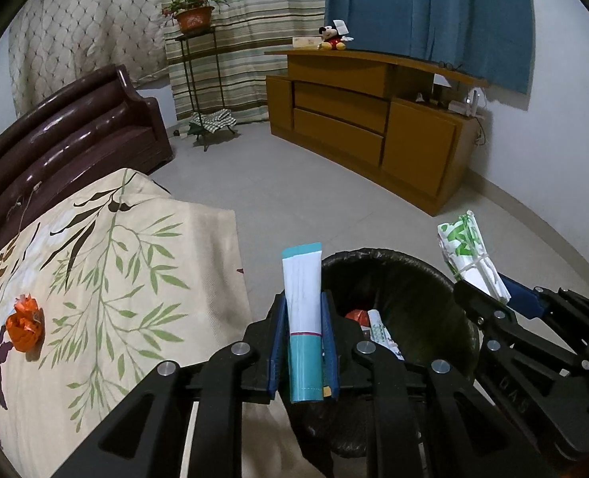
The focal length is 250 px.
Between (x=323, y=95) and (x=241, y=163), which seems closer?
(x=323, y=95)

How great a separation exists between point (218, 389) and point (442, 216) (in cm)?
127.9

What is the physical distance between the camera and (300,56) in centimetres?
108.7

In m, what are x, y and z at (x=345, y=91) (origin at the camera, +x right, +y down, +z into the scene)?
(0.251, -0.747, 1.054)

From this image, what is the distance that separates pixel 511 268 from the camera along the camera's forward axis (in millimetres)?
805

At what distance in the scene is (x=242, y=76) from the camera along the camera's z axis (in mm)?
1688

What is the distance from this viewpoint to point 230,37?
1438 mm

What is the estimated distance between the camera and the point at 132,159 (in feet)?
4.50

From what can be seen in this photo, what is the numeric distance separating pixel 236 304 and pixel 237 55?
6.989 ft

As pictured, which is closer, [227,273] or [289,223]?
[227,273]

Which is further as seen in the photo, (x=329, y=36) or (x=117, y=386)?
(x=329, y=36)

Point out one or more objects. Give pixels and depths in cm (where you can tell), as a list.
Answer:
- crumpled orange wrapper (24, 326)
- floral tablecloth (141, 276): 16.3 cm
- black trash bin (434, 280): 26.7 cm
- red scrap (355, 315)

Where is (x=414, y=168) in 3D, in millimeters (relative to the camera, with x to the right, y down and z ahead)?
(552, -328, 1000)

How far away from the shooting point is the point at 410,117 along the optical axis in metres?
0.86

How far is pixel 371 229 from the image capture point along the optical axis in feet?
3.41

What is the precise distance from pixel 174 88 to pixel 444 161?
2186 mm

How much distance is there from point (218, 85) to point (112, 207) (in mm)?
1869

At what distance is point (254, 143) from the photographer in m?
1.73
